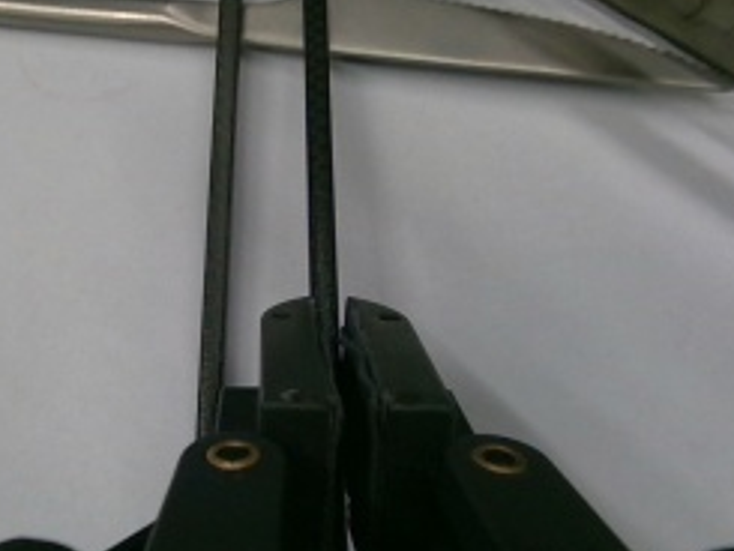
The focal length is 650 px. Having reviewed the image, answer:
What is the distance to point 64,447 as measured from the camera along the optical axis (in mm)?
117

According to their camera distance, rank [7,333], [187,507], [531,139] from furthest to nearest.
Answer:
[531,139] → [7,333] → [187,507]

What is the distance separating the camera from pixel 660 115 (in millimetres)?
155

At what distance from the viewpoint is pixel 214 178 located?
0.14m

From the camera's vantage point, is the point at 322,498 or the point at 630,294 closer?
the point at 322,498

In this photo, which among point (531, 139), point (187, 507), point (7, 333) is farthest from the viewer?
point (531, 139)

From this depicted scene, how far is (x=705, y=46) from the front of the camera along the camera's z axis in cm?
16.1

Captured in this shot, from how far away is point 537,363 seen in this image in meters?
0.13

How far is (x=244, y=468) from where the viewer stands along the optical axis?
6.6cm

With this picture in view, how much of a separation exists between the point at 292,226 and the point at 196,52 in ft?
0.18

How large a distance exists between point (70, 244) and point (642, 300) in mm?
118

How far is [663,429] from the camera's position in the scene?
0.13m

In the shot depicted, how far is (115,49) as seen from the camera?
15.8cm

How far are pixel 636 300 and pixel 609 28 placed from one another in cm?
7.1

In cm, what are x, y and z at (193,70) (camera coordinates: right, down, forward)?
(-4.2, -5.0, 15.6)

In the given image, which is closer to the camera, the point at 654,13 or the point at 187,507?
the point at 187,507

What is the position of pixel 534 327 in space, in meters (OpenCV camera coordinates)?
(0.032, 0.010, 0.133)

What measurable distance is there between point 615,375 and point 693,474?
0.068ft

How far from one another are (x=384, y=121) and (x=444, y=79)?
1.8cm

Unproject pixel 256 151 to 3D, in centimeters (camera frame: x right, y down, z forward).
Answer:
(-2.5, -2.8, 14.7)

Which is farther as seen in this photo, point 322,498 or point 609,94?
point 609,94

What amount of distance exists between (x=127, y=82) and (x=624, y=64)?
0.11 m

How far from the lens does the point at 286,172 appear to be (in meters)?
0.14
